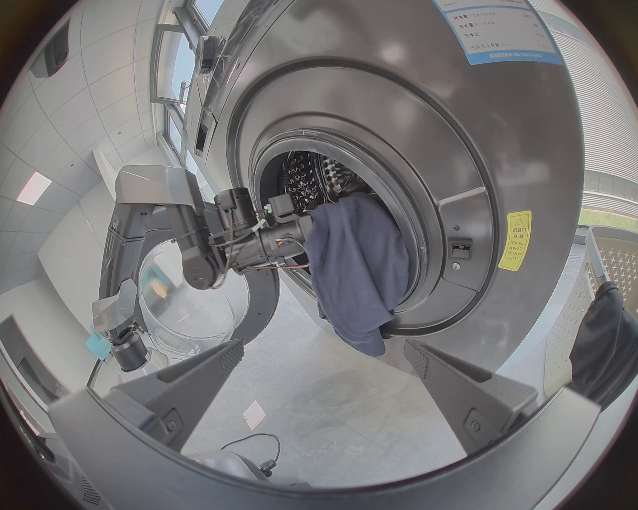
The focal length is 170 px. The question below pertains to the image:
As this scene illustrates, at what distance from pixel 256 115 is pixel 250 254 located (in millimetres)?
187

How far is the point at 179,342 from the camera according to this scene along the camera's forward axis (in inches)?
13.96

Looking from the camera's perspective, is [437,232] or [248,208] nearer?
[437,232]

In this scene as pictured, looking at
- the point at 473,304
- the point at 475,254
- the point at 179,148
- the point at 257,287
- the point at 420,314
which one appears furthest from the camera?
the point at 179,148

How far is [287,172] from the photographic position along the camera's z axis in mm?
303

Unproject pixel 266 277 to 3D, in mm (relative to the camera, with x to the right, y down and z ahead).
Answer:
(-132, 56, 420)

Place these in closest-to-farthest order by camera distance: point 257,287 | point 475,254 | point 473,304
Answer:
1. point 475,254
2. point 473,304
3. point 257,287

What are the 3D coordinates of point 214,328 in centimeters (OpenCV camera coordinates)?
(-29.6, 20.7, 41.9)

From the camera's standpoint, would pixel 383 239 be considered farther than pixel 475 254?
Yes

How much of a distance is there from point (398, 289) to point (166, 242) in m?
0.459

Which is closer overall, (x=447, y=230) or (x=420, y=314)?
(x=447, y=230)

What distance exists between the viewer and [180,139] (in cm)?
193.3

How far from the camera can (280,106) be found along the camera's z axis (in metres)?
0.148

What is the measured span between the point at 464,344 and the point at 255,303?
45.4cm

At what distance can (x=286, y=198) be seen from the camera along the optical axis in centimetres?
23.0

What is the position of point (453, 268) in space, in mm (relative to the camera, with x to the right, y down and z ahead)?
(134, 14, 145)

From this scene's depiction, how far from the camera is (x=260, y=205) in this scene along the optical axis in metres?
0.314

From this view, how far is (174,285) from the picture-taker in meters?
0.342

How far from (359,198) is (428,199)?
0.082 metres

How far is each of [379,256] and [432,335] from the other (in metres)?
0.169

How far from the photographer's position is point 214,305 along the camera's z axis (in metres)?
0.398

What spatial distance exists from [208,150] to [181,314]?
412mm

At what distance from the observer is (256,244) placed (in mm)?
231
